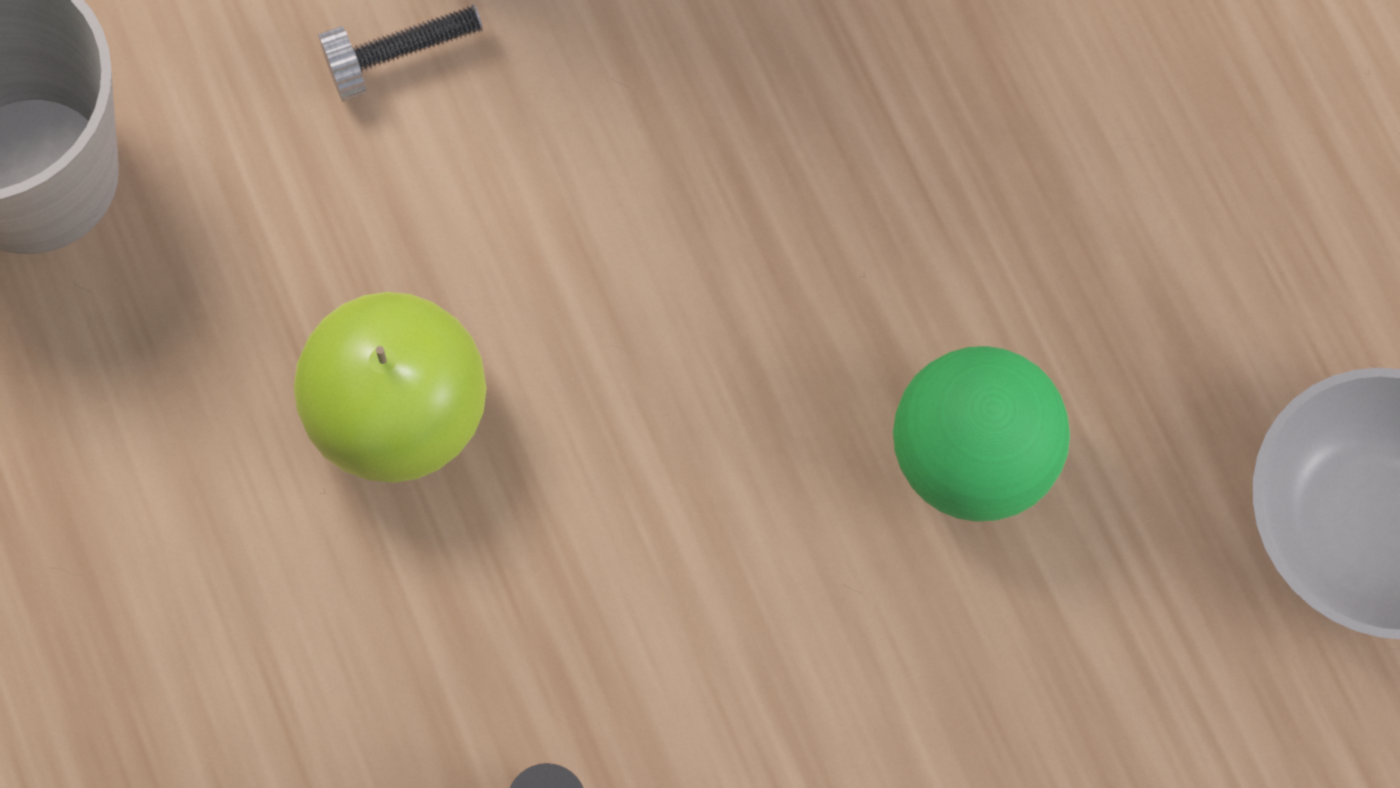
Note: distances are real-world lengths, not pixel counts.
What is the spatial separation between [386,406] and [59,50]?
0.546ft

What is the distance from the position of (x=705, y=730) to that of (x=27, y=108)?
308 mm

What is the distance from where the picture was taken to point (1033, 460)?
766mm

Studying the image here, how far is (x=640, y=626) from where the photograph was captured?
79.5cm

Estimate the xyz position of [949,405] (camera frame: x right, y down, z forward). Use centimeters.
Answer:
(7.6, 0.4, 76.6)

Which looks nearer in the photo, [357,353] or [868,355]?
[357,353]

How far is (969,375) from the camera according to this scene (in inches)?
30.27

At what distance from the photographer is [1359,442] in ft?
2.677

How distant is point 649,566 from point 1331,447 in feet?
0.740

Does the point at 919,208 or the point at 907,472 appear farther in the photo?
the point at 919,208

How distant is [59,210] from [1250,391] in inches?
15.33

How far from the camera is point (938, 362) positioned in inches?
30.76

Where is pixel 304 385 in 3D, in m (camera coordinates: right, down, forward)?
(-0.122, -0.003, 0.771)

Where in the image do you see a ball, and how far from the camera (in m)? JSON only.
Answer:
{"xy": [981, 433], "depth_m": 0.761}

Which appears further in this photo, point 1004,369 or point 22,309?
point 22,309

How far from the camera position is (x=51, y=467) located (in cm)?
80.5

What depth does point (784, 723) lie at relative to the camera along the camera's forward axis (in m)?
0.787

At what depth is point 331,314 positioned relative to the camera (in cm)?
78.0
